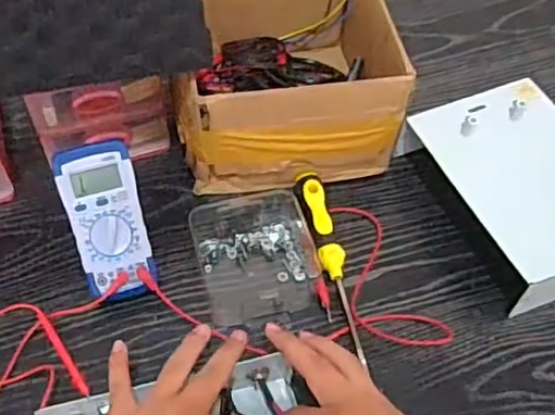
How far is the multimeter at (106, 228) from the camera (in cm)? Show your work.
Edges: (87, 144), (125, 298)
Physical size across the line of sight ~ 14.3 cm
Apparent size = sqrt((125 - 87)**2 + (298 - 144)**2) = 159 px
Focal length ~ 630 px
Distance = focal length * physical size / apparent size = 630 * 14.3 / 159 = 56.7 cm
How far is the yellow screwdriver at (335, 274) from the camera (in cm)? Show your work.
Edges: (304, 175), (366, 363)
Physical size across the line of sight ~ 18.5 cm
Apparent size = sqrt((366 - 304)**2 + (363 - 175)**2) = 198 px
Distance = focal length * physical size / apparent size = 630 * 18.5 / 198 = 58.9 cm
